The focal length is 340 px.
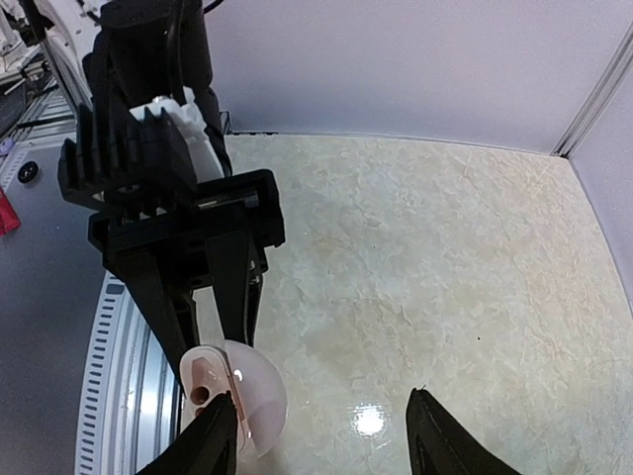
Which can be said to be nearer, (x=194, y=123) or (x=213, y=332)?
(x=194, y=123)

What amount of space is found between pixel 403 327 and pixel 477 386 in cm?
12.2

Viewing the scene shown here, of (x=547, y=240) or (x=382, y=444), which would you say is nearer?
(x=382, y=444)

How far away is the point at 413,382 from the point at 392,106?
451 millimetres

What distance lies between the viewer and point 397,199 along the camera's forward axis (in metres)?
0.491

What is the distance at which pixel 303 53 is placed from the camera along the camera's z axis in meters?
0.474

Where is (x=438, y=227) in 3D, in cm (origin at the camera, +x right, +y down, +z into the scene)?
(17.4, -1.3, 46.8)

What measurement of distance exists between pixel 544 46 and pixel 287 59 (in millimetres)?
442

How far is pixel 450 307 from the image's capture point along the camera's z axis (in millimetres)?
405

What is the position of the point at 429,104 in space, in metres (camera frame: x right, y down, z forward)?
(0.201, -0.237, 0.555)

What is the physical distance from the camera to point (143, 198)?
0.102m

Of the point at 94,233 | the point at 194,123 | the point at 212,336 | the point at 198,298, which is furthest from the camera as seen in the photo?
the point at 198,298

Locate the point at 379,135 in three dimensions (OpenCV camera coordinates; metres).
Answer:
(0.117, -0.192, 0.618)

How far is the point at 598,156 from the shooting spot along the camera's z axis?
512mm

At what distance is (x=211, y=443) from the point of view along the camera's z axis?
7.0cm

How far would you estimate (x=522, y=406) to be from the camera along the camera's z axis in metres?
0.335

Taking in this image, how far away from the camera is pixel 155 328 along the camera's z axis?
0.135 m

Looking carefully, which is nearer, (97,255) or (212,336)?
(212,336)

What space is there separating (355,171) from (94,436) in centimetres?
51.9

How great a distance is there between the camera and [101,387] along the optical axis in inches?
12.76

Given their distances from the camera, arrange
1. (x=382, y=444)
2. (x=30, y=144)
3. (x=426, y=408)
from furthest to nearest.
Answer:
(x=30, y=144), (x=382, y=444), (x=426, y=408)

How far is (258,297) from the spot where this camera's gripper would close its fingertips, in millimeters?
101

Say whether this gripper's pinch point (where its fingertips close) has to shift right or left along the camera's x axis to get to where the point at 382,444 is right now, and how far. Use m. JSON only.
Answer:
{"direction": "right", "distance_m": 0.069}

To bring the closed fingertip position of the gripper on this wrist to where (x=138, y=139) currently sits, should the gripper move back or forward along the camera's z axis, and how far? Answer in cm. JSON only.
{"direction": "back", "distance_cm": 1.7}

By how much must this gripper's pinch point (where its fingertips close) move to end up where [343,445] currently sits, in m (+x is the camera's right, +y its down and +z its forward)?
(0.026, 0.173, 0.222)

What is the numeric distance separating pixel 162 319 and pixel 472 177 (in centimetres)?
52.8

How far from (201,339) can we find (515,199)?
0.527 m
